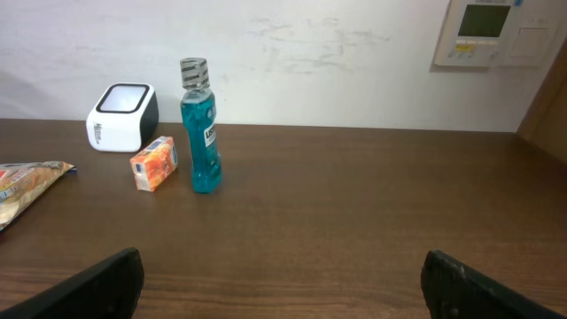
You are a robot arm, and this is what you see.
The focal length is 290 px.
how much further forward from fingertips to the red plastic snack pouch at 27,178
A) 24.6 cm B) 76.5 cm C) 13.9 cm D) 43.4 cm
A)
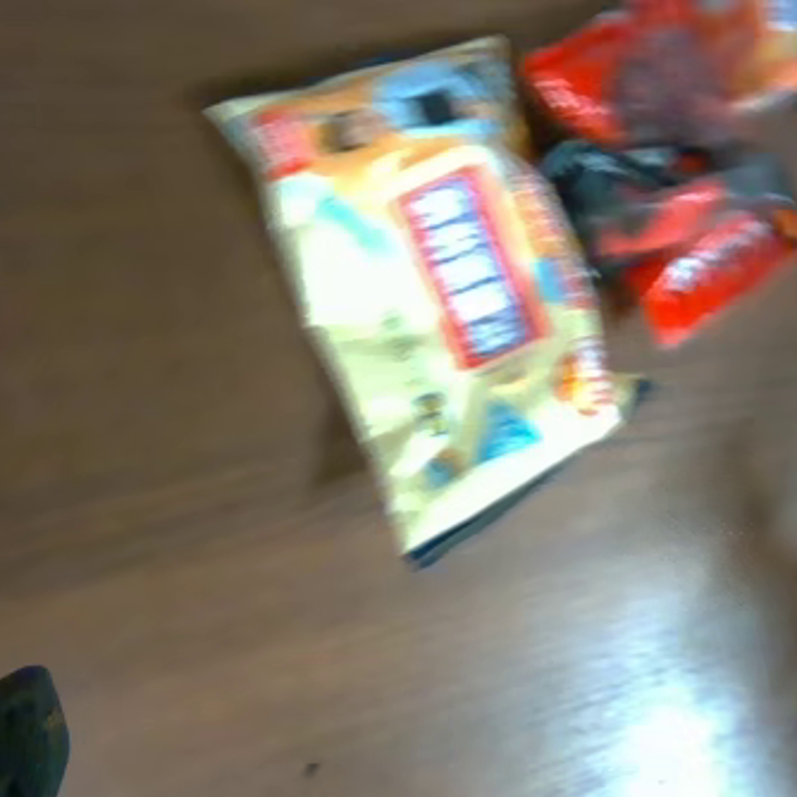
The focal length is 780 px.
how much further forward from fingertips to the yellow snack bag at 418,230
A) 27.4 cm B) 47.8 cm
A)
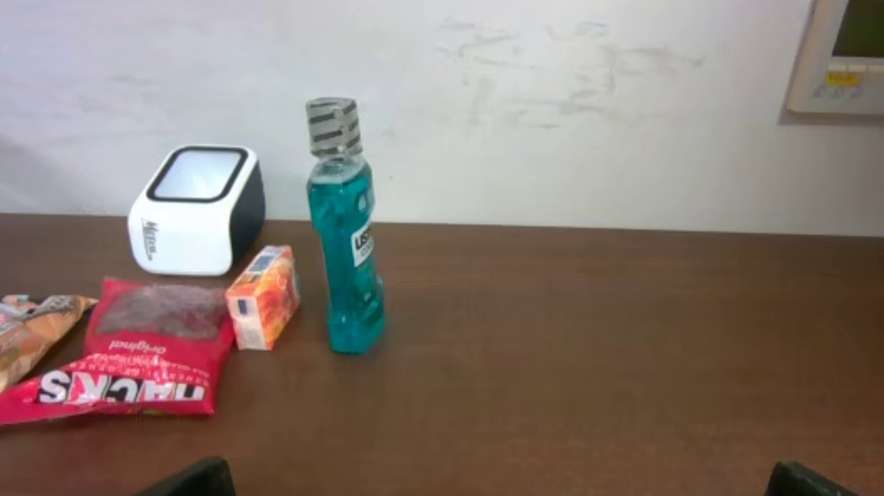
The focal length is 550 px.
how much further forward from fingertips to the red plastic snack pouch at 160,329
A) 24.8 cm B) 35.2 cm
A)
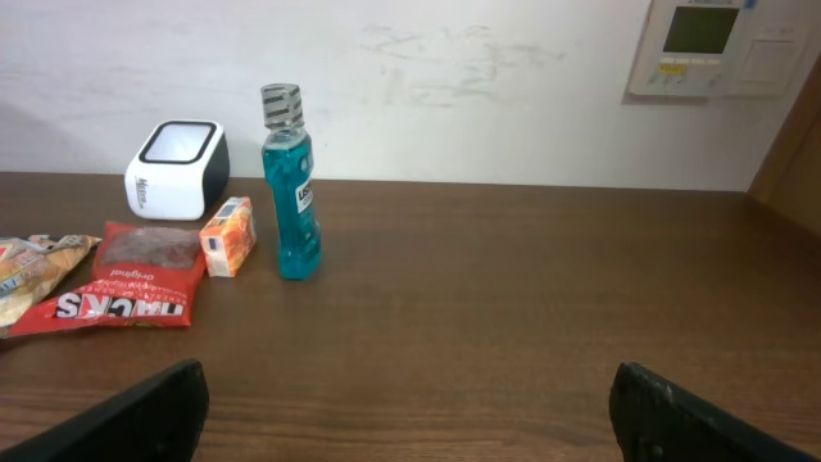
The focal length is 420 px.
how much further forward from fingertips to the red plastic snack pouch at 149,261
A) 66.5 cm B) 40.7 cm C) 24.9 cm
C)
